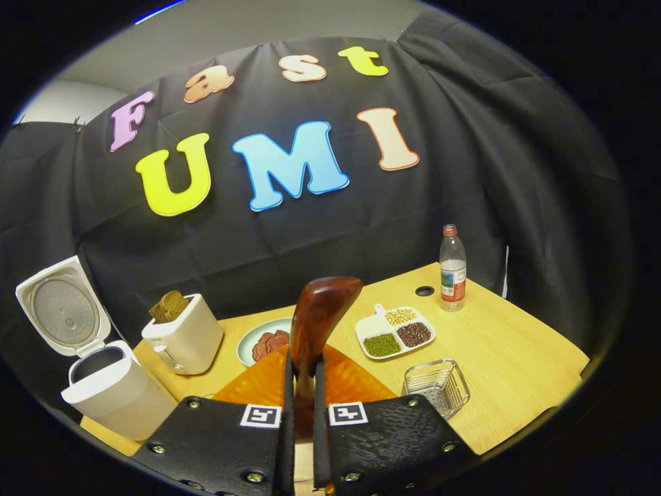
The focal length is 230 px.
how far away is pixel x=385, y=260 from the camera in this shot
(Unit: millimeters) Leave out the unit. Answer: 833
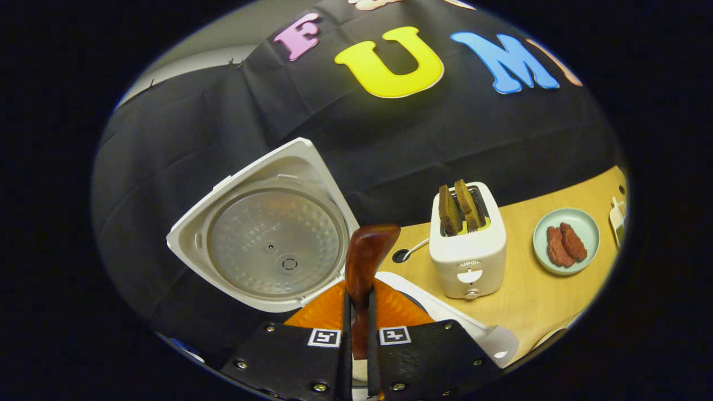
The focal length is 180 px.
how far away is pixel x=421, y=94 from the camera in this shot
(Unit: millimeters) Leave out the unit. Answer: 450
